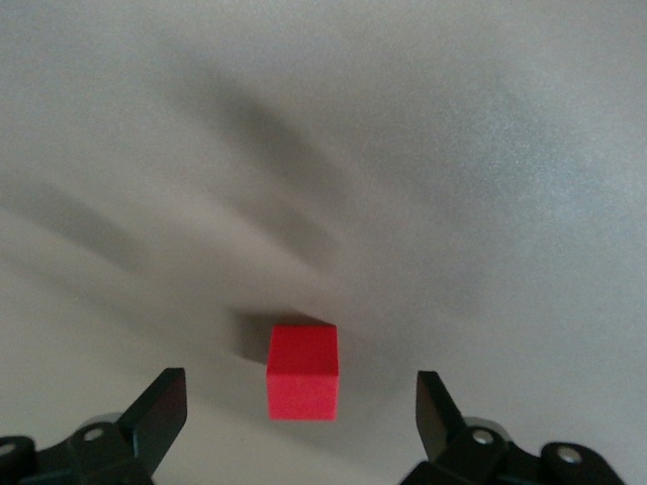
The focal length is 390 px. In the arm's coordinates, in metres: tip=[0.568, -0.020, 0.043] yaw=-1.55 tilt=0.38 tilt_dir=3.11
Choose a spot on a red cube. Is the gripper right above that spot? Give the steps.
Red cube: pixel (304, 356)
Going straight down, the gripper lands at: (305, 358)
Offset right in the picture ~ -0.001 m
Offset up in the picture ~ -0.002 m
Picture right, in the arm's axes = (cos(yaw), sin(yaw)) = (cos(-1.55), sin(-1.55)) = (0.021, -1.000)
Picture up, in the arm's axes = (-sin(yaw), cos(yaw)) = (1.000, 0.021)
Move = offset right * picture right + offset up * picture up = -0.001 * (0.021, -1.000) + (-0.002) * (1.000, 0.021) = (-0.002, 0.001) m
Target = tip + move = (0.568, -0.020) + (-0.002, 0.001) = (0.566, -0.019) m
Length of the move = sqrt((-0.002)**2 + 0.001**2) = 0.002 m
Lined up (within 0.02 m)? 0.002 < 0.02, so yes
